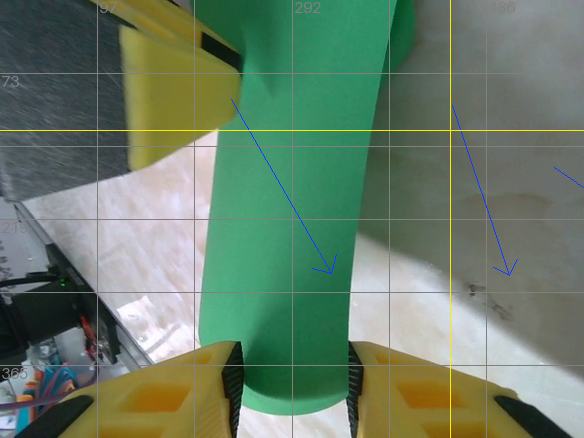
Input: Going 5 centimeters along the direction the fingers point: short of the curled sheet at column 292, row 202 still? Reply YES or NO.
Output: NO
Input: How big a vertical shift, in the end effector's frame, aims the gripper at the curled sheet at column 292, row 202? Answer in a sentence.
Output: To line the gripper up with the curled sheet at column 292, row 202 in its own frame, it must move 3.5 centimeters up.
